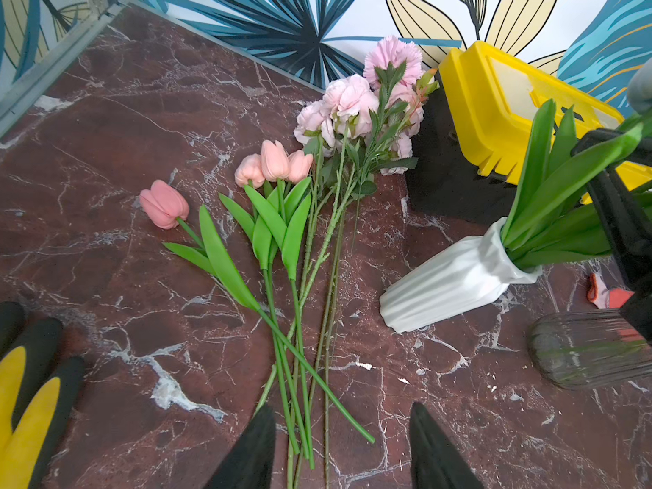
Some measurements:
The side offset from the fingertips to the laid pink flowers near 279,163 works out to 7.4 centimetres to the left.
When the stray tulip near 164,209 and the white vase near 454,282 are compared by distance to the fingertips, the closer is the white vase.
The forward offset of the laid pink flowers near 279,163 from the gripper's fingertips along the gripper's pointing direction is 28.6 centimetres.
